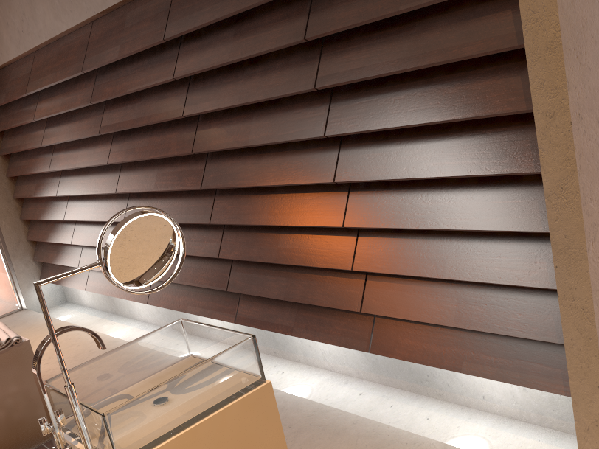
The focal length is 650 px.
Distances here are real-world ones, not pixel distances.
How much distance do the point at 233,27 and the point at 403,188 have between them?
3.65 feet

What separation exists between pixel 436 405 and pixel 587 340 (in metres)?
1.08

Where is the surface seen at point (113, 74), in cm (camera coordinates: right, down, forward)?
(-109, -88, 384)

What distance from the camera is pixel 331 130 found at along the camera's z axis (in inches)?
102

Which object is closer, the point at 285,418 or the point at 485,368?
the point at 485,368

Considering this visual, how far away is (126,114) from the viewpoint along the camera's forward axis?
3.81 m

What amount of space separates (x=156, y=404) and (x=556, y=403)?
1632 mm

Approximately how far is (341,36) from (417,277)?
98cm

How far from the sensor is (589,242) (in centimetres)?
177

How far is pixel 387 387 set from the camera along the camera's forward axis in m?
3.04

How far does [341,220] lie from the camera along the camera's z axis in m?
2.71

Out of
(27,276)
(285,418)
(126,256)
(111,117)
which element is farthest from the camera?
(27,276)

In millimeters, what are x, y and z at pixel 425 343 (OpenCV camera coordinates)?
(502, 474, 2605)

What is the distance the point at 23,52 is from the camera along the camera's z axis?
472cm

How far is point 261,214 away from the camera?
10.2ft

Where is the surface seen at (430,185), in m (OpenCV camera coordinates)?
(0.48, -0.14, 2.40)

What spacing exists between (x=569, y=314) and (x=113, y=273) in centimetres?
128

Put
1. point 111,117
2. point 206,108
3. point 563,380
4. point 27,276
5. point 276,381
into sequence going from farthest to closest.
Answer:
point 27,276
point 111,117
point 276,381
point 206,108
point 563,380

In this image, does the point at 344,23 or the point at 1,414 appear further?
the point at 1,414

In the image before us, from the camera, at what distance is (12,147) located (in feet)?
17.3

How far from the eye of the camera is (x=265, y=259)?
3165 millimetres

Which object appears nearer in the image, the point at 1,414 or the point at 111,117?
the point at 1,414

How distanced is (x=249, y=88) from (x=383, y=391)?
4.95ft
